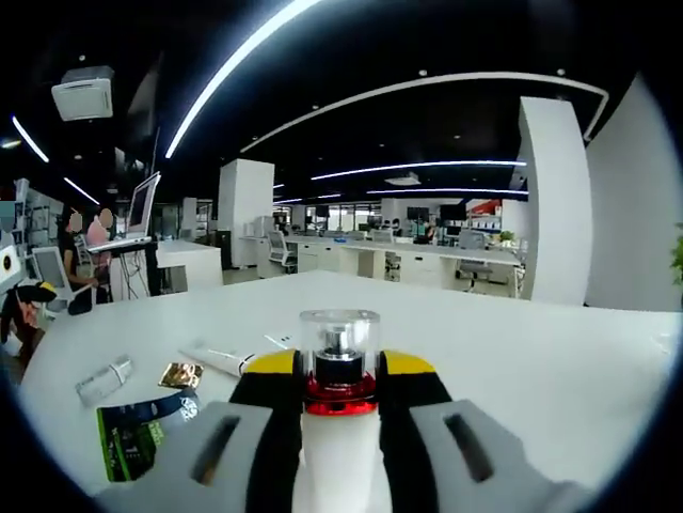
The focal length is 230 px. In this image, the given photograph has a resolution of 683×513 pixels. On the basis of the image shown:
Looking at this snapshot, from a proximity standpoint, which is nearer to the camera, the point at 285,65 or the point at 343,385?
the point at 343,385

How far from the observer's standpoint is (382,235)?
11.660ft

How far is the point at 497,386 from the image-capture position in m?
0.23

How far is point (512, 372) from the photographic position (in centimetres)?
25.1

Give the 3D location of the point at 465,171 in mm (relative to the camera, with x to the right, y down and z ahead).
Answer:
(2653, -1763, 3983)

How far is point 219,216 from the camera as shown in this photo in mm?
4817

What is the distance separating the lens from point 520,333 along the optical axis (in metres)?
0.37

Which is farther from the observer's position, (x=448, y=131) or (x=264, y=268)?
(x=264, y=268)

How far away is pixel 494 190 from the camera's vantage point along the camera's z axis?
3.73 metres

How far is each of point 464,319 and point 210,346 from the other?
0.58 m

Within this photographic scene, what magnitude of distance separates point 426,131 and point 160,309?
3.95 metres

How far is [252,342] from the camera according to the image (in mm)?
379

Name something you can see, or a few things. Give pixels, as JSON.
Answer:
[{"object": "white pump bottle", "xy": [338, 428]}, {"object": "white table", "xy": [598, 374]}]

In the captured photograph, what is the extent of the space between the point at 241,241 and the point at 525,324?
4812 millimetres

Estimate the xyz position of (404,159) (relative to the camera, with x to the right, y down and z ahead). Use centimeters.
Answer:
(137.1, -201.4, 432.1)

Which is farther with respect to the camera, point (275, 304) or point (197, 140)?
point (197, 140)

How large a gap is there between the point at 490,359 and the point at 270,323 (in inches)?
18.08

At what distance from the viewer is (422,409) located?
0.210ft
